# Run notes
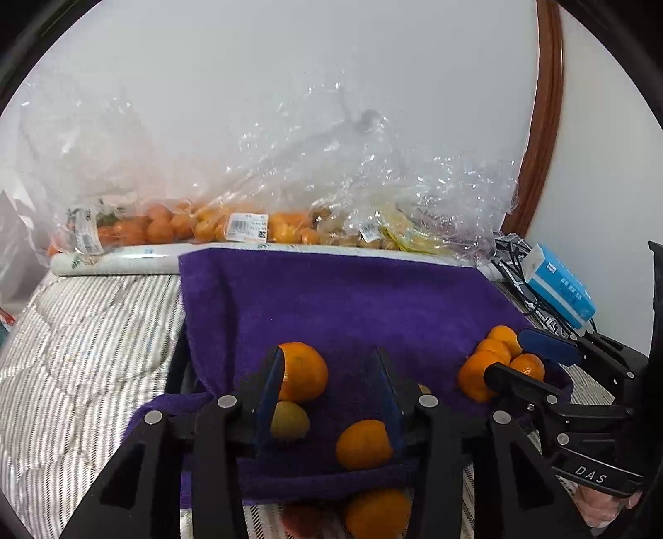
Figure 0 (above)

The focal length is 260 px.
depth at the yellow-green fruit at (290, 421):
127 millimeters
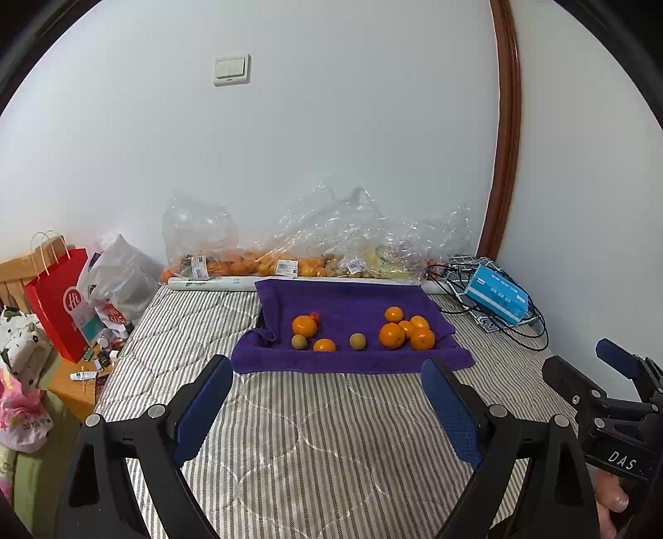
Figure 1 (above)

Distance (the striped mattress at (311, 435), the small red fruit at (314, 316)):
219 millimeters
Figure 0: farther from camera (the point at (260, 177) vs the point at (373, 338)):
the point at (260, 177)
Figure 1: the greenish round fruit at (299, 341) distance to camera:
394 millimeters
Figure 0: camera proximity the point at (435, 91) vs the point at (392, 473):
the point at (392, 473)
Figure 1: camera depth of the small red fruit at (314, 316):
452 millimeters
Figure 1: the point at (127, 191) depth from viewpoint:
502 millimeters
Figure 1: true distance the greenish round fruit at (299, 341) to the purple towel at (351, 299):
174 millimeters
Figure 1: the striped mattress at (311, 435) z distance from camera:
277 millimeters
